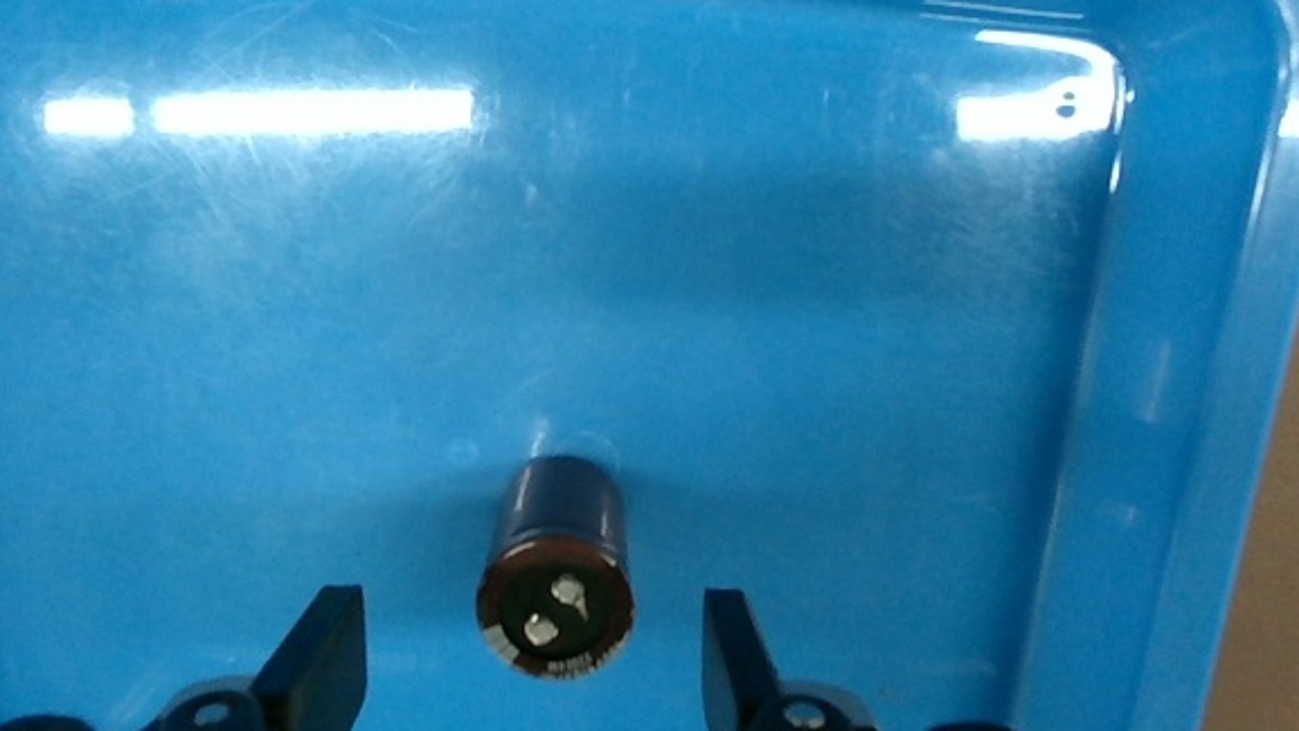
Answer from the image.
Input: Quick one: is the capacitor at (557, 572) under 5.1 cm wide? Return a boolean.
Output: true
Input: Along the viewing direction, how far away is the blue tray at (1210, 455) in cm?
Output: 17.9 cm
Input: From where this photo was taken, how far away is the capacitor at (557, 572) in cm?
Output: 16.0 cm
